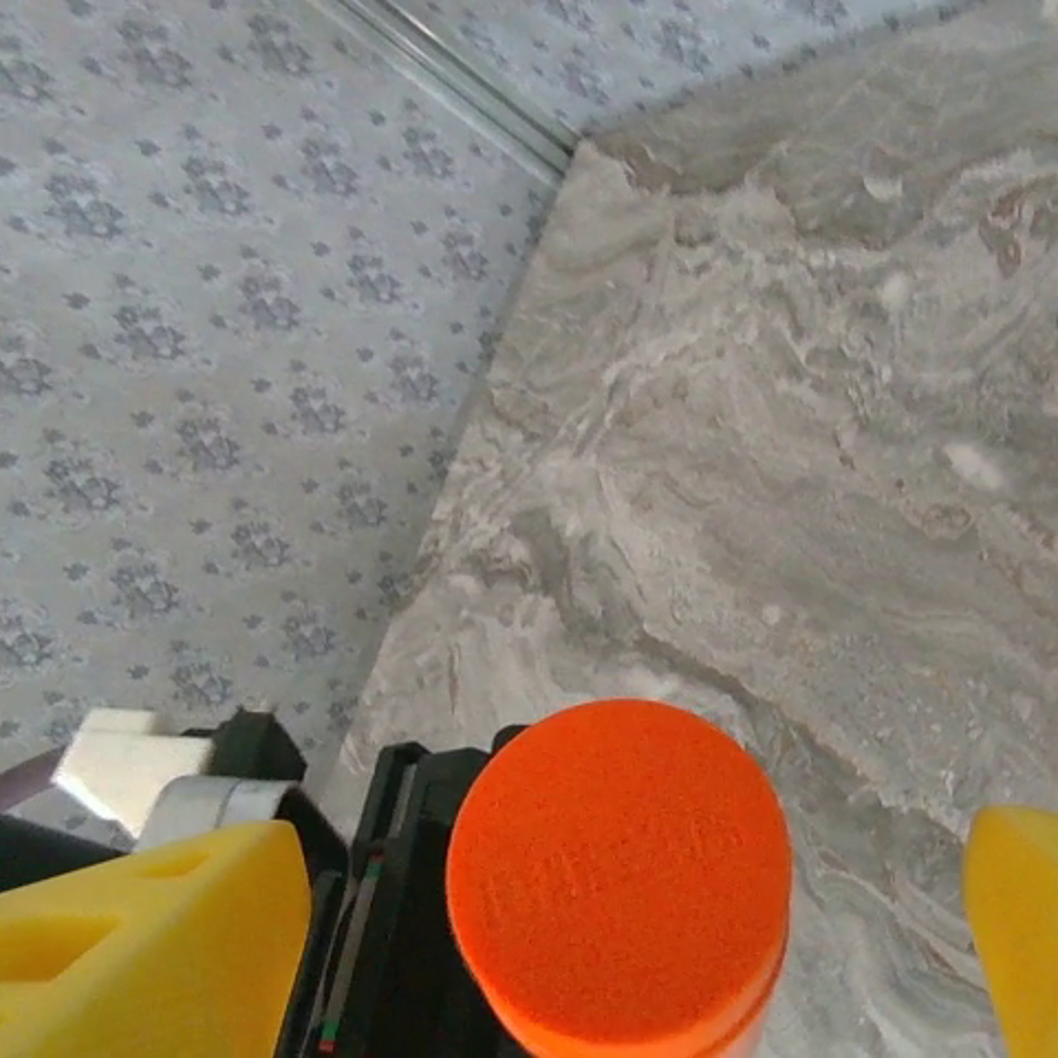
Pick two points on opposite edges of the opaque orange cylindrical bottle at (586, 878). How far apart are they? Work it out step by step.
Real size ~ 4.8 cm
Edges: (448, 878), (790, 878)
Size in the image = 790 - 448 = 342 px
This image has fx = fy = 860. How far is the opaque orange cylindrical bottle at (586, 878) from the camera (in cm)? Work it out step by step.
Distance from the camera = focal length * real size / size in the image = 860 * 4.8 / 342 = 12.1 cm
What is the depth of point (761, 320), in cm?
49.0
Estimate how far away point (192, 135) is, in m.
0.60
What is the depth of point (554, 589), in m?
0.54
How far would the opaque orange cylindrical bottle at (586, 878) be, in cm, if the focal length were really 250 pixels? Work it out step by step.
Distance from the camera = focal length * real size / size in the image = 250 * 4.8 / 342 = 3.5 cm
